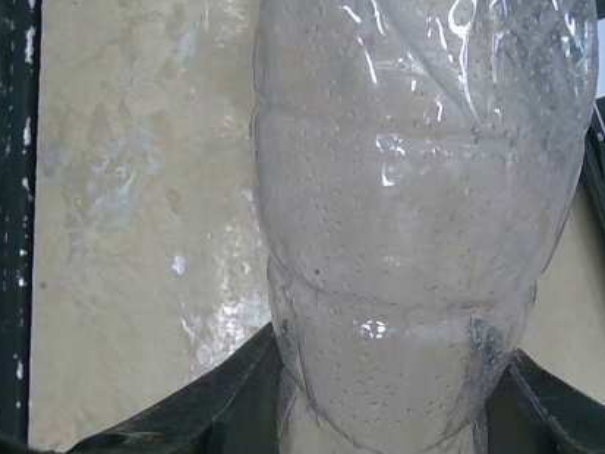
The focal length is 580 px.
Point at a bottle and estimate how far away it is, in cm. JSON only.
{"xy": [427, 44], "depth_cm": 7.7}
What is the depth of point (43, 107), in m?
0.280
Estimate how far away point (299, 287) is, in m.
0.090
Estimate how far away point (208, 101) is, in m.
0.283
